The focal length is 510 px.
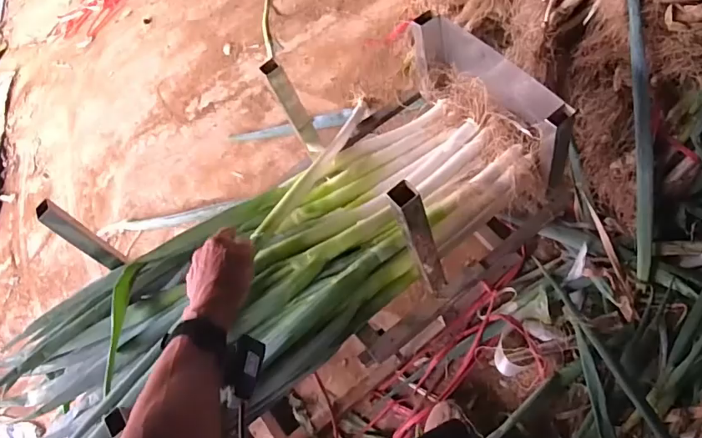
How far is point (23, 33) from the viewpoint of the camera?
2.048m

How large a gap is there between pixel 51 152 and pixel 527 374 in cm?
150.3

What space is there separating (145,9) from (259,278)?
1477mm

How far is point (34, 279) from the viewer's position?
47.68 inches

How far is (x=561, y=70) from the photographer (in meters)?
0.916

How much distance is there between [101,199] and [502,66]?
1063 mm

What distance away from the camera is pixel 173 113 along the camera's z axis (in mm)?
1340

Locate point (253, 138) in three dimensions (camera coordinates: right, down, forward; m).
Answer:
(-0.229, -0.191, 1.185)

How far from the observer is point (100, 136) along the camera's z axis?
1.393 m

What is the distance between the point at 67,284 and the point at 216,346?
937 millimetres

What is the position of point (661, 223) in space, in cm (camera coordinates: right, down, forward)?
(54.0, 0.5, 77.6)

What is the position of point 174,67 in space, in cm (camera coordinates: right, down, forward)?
(-53.8, -46.0, 144.3)

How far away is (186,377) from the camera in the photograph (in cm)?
39.7

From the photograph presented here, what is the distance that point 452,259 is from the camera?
2.738ft

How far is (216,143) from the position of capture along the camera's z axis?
4.055 ft

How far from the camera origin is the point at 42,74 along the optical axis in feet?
5.712

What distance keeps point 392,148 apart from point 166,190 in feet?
2.196
